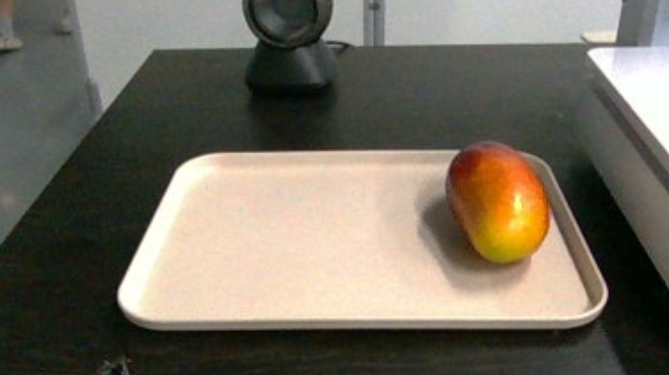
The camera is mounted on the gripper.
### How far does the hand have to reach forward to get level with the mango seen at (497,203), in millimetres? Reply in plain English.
In the gripper's forward direction, the gap from the tips to the mango seen at (497,203) measures 320mm.

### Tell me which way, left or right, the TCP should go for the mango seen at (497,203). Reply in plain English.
Relative to my fingers, the mango seen at (497,203) is on my right.

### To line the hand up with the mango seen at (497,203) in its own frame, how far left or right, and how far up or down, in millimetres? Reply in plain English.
The sideways and vertical offset from the gripper's axis to the mango seen at (497,203) is 83mm right and 159mm down.

